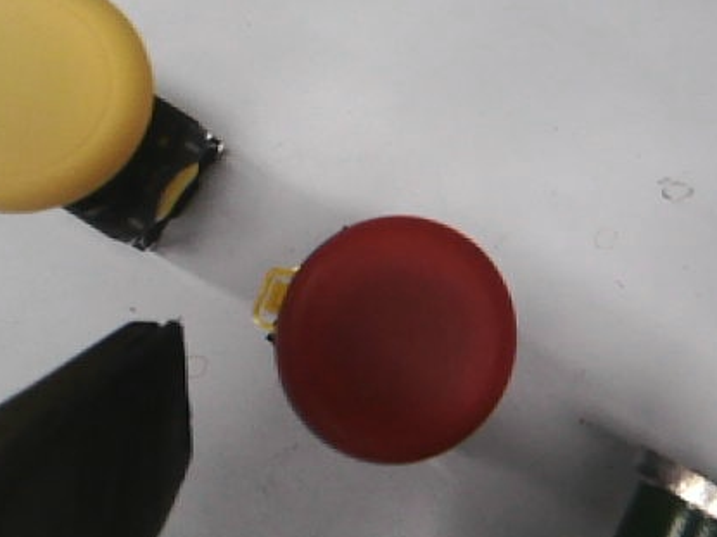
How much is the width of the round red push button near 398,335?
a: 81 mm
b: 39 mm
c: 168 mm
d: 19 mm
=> b: 39 mm
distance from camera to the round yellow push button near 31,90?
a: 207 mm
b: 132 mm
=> b: 132 mm
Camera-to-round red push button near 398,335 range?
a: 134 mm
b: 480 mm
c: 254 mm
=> a: 134 mm
